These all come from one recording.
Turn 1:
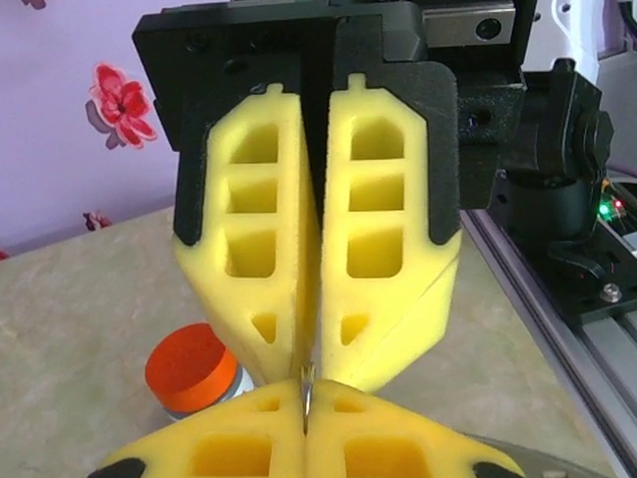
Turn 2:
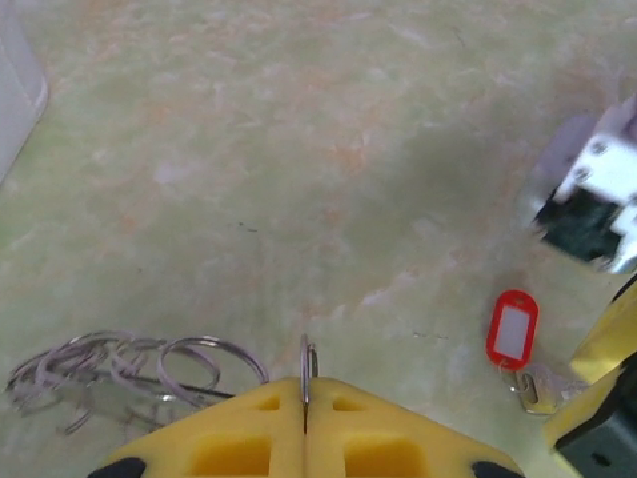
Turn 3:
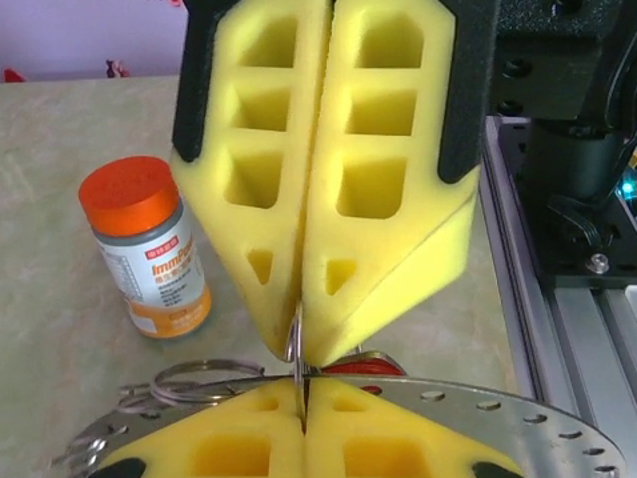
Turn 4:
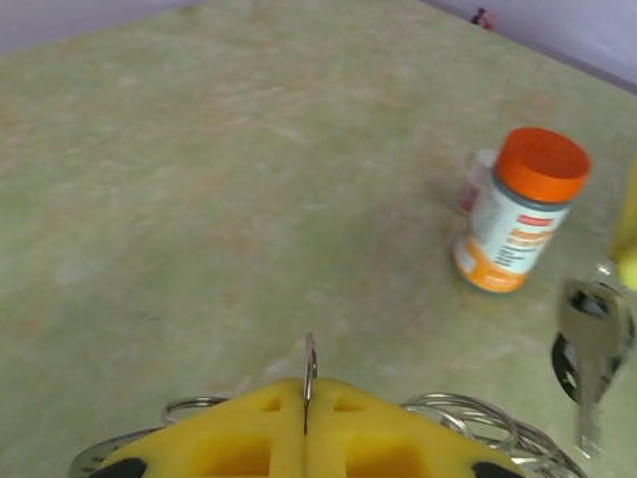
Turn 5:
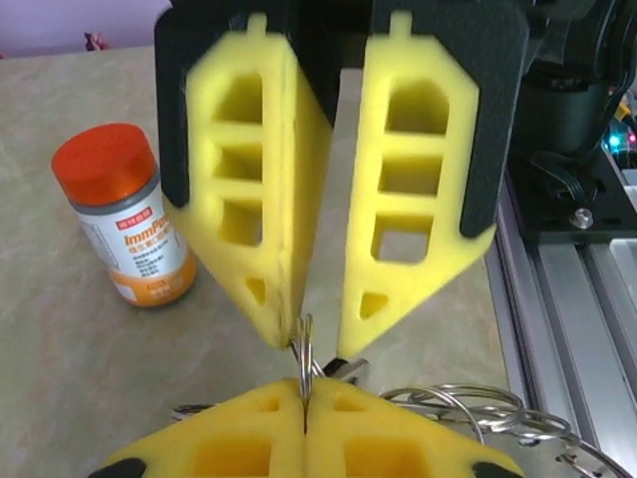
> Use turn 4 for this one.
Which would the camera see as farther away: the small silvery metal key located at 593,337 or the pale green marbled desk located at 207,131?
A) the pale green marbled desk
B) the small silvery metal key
A)
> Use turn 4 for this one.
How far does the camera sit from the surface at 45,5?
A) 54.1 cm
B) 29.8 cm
A)
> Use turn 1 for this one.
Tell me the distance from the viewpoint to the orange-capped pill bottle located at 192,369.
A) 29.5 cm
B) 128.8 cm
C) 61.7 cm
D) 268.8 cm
A)
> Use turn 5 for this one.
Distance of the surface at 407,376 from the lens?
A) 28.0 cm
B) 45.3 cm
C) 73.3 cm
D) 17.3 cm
A)
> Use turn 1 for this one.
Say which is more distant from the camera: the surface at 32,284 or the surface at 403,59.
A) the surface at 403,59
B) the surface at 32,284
B)
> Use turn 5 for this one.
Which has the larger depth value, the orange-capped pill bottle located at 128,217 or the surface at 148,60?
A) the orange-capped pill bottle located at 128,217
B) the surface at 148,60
B)
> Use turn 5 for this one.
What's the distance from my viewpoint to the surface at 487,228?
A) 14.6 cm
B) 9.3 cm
B)
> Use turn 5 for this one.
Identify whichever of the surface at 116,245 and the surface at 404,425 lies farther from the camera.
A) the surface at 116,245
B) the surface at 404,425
A)
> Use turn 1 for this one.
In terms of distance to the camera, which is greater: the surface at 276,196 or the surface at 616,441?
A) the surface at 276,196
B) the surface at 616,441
B)
